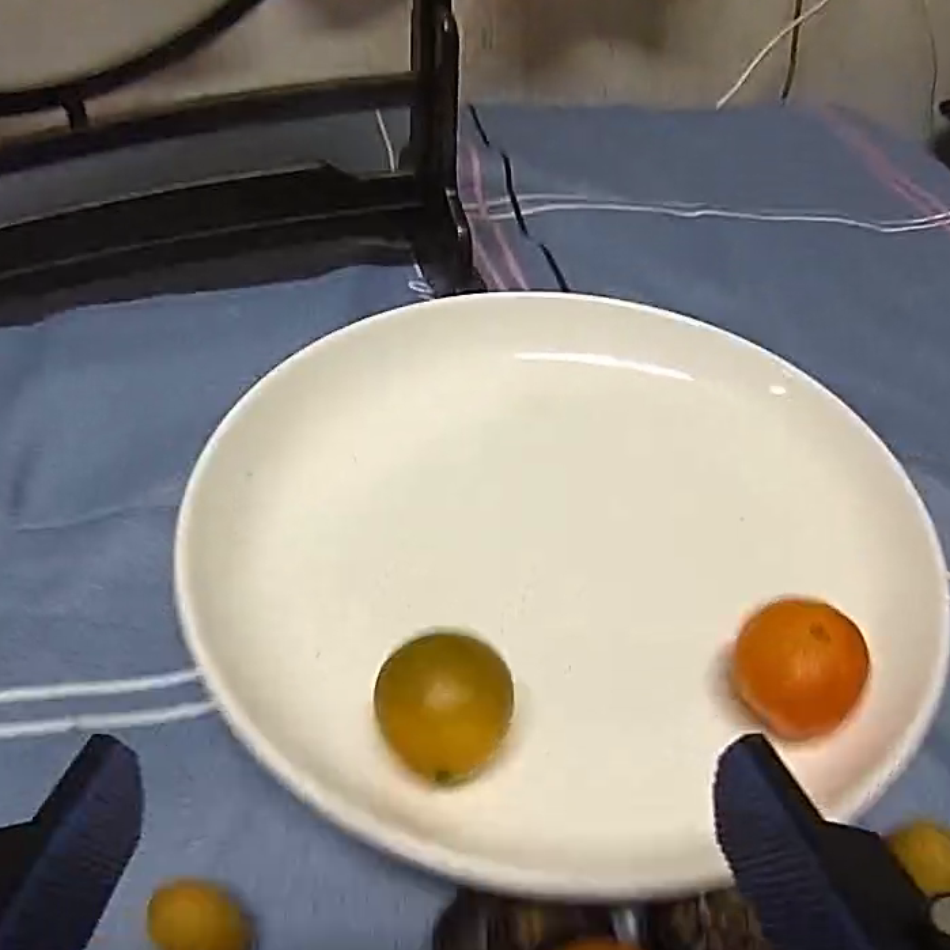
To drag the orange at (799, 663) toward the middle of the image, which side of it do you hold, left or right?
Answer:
left
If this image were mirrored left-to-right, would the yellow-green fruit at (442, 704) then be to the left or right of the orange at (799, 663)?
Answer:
right
